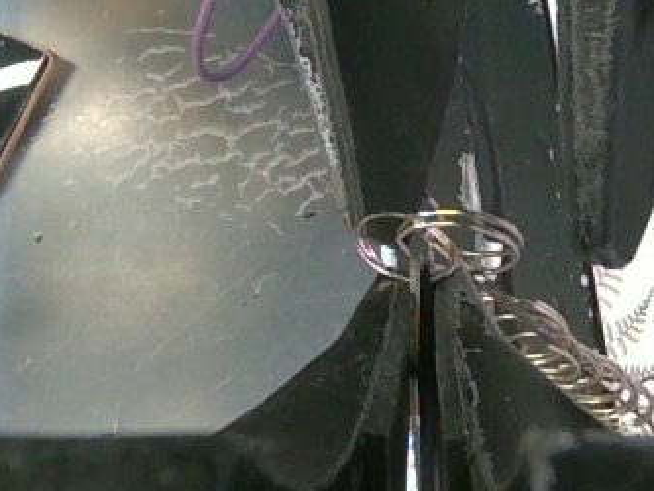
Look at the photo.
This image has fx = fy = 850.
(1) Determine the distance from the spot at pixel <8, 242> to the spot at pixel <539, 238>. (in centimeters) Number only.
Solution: 41.3
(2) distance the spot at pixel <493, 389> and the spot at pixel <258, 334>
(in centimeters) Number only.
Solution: 49.7
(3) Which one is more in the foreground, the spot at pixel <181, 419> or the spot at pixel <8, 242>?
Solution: spot at pixel <181, 419>
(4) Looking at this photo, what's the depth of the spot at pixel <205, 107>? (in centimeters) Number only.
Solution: 64.1
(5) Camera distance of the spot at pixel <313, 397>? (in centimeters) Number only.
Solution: 9.0
